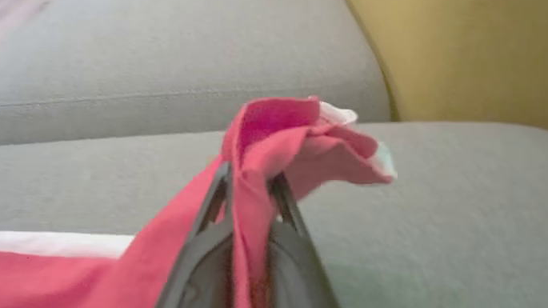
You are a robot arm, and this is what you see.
Tell me which of the surface at (31, 122) and the surface at (366, 20) sits nearer to the lens.
Answer: surface at (31, 122)
Estimate depth: the surface at (68, 49). In mm, please. Just the number.
Answer: 492
What's the camera's distance to the surface at (55, 38)? In mm, please. Just the number.
Answer: 518
